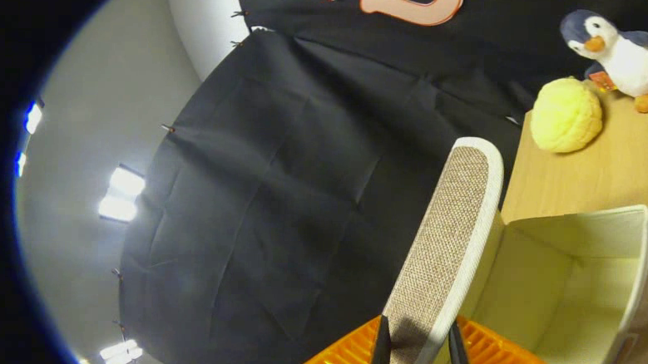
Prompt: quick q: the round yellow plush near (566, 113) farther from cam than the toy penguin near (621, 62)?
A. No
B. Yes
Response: B. Yes

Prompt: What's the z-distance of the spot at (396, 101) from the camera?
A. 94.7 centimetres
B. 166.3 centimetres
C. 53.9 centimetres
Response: A. 94.7 centimetres

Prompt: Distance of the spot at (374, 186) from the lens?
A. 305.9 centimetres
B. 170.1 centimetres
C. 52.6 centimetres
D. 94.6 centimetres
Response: D. 94.6 centimetres

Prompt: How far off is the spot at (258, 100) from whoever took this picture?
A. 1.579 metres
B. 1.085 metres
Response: B. 1.085 metres

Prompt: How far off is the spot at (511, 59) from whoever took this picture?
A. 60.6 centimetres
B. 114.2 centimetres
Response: A. 60.6 centimetres

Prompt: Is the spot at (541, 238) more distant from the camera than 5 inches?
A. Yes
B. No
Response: A. Yes

